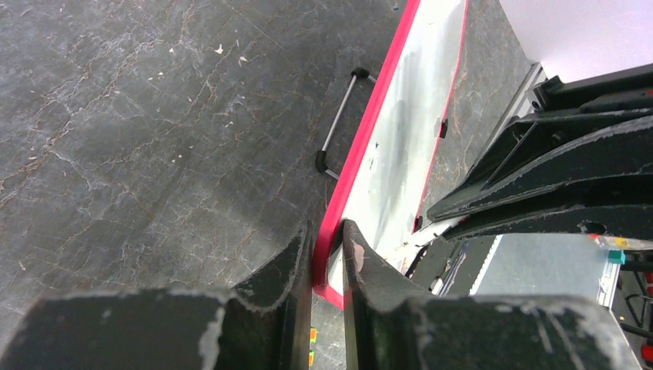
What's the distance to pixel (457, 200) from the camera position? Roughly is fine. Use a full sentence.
In this image, the depth of pixel (457, 200) is roughly 0.20 m.
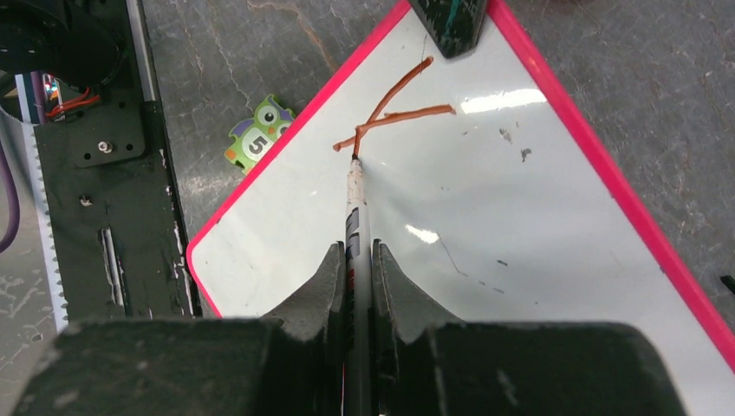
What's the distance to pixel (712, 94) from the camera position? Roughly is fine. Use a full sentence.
In this image, the depth of pixel (712, 94) is roughly 0.34 m.
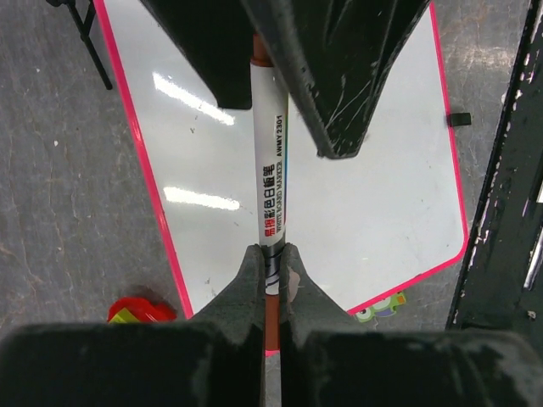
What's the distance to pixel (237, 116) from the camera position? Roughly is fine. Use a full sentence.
In this image, the depth of pixel (237, 116) is roughly 0.27 m.
